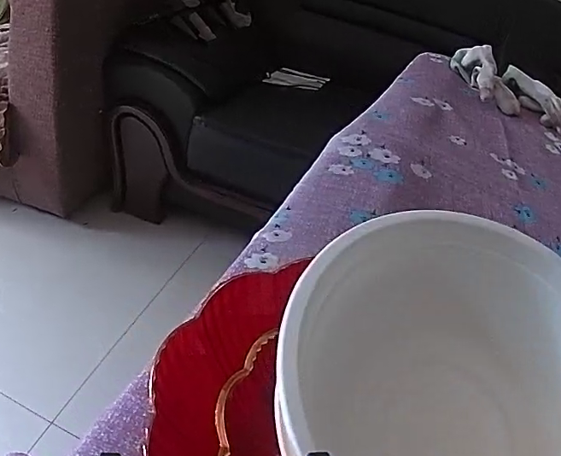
Check whether pixel 312,78 lies at a greater depth than pixel 104,61. Format: JSON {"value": true}
Check whether pixel 430,452 lies at a greater depth than pixel 241,217. Format: JSON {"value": false}
Check whether pixel 131,283 lies at a greater depth than pixel 529,173. Format: JSON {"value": true}
Give me the depth of pixel 232,90. Measure in metres. Format: JSON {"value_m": 1.39}
Estimate the real-world distance between pixel 241,217 and pixel 312,78. Measure in metres. Format: JSON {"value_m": 0.51}
